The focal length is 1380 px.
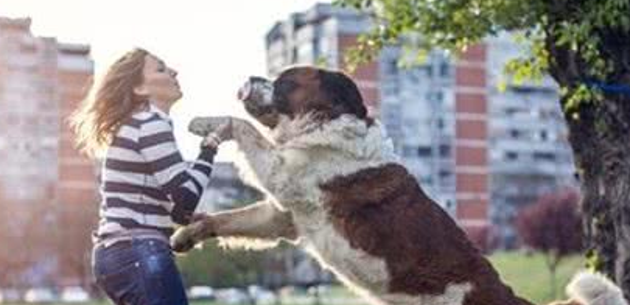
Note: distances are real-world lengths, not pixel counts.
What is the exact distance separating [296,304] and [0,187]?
23884 mm

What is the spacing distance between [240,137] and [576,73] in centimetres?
511

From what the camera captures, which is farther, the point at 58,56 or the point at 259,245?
the point at 58,56

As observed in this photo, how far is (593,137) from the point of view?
1096cm

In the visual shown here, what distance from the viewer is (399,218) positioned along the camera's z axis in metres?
6.26

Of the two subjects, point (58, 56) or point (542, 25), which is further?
point (58, 56)

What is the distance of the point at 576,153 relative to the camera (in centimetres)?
1125

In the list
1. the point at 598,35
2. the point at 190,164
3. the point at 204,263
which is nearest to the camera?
the point at 190,164

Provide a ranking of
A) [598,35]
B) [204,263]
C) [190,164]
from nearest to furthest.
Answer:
1. [190,164]
2. [598,35]
3. [204,263]

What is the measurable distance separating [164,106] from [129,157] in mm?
355

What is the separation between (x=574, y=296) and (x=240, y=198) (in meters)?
47.6

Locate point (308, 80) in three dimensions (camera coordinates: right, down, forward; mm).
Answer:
(-30, -344, 6577)

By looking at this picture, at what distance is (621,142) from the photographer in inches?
422

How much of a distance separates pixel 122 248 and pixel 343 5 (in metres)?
6.94

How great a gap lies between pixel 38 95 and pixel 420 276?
2666 inches

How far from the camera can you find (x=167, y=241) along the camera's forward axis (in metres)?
5.88

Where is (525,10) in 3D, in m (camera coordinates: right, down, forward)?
(1.69, -1.14, 11.12)

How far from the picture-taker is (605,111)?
35.3 ft

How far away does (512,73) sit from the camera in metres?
13.4

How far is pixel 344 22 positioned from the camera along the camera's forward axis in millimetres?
64914

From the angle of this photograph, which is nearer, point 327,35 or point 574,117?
point 574,117

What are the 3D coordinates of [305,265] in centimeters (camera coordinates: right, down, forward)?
(-47, 571, 6996)

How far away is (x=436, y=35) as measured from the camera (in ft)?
40.3
